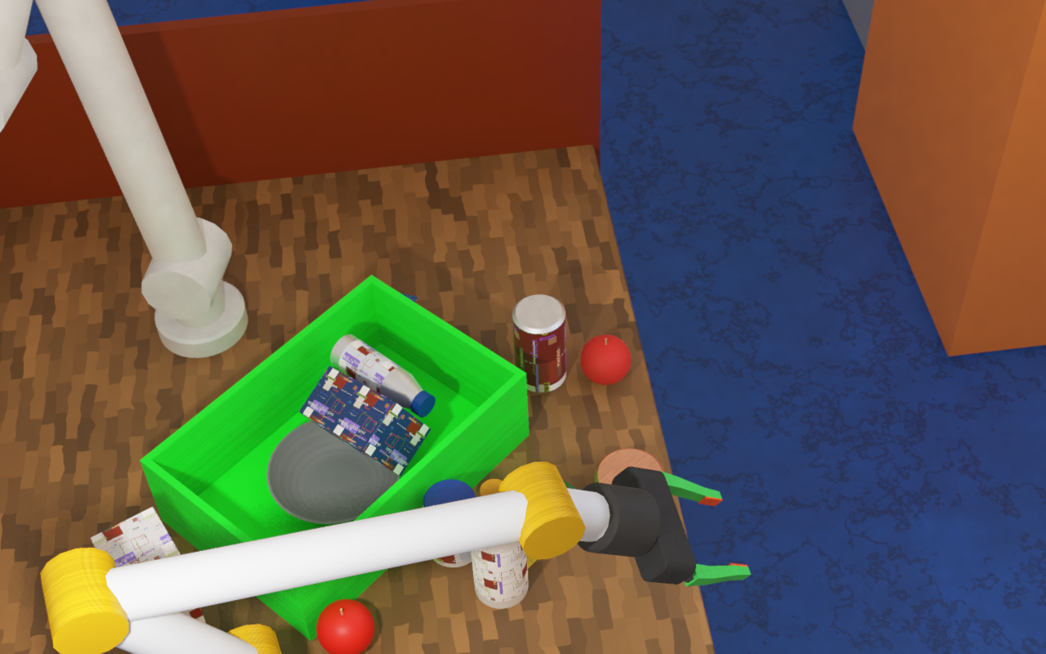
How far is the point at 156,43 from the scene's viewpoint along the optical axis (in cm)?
201.1

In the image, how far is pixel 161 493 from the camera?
174.2cm

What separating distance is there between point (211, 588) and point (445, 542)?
221mm

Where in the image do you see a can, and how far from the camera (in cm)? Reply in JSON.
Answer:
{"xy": [540, 342], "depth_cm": 184.5}

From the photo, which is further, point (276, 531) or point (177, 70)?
point (177, 70)

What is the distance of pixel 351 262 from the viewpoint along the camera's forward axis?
82.39 inches

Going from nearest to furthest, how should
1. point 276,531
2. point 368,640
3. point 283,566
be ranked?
1. point 283,566
2. point 368,640
3. point 276,531

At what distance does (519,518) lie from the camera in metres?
1.439

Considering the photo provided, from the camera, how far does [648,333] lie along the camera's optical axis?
2.883m

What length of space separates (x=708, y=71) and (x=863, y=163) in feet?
1.449

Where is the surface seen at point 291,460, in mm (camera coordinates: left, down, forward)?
(285, 164, 1839)

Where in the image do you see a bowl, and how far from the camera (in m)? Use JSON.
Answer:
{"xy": [324, 477], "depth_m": 1.836}

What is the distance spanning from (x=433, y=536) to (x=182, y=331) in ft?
2.276

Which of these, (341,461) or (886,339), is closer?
(341,461)

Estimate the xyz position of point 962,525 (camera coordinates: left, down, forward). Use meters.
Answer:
(-0.754, 0.340, 2.567)

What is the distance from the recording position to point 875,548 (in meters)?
2.541

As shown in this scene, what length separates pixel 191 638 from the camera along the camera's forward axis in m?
1.398

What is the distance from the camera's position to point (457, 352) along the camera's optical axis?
1856 mm

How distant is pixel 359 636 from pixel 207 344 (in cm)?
50.8
